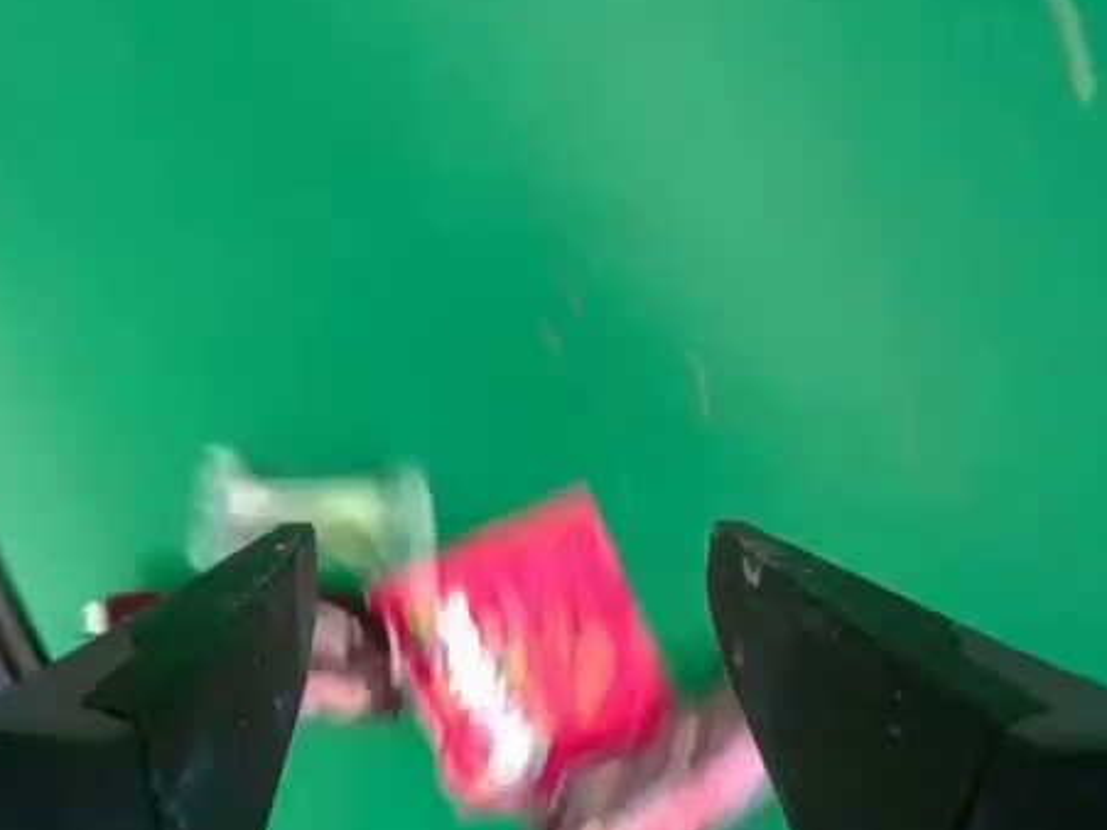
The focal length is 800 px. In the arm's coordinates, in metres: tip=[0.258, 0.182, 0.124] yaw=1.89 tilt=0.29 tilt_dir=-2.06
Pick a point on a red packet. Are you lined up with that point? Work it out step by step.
Red packet: pixel (524, 647)
Going straight down, the gripper lands at: (571, 418)
Gap right in the picture ~ -0.011 m
Gap up in the picture ~ -0.069 m
Picture right, in the arm's axes = (cos(yaw), sin(yaw)) = (cos(1.89), sin(1.89)) = (-0.314, 0.949)
Picture up, in the arm's axes = (-sin(yaw), cos(yaw)) = (-0.949, -0.314)
Move = gap right * picture right + gap up * picture up = -0.011 * (-0.314, 0.949) + (-0.069) * (-0.949, -0.314) = (0.069, 0.011) m
New position = tip + move = (0.258, 0.182) + (0.069, 0.011) = (0.327, 0.193) m
Length of the move = sqrt(0.069**2 + 0.011**2) = 0.070 m
Lined up (within 0.02 m)? 0.070 >= 0.02, so no
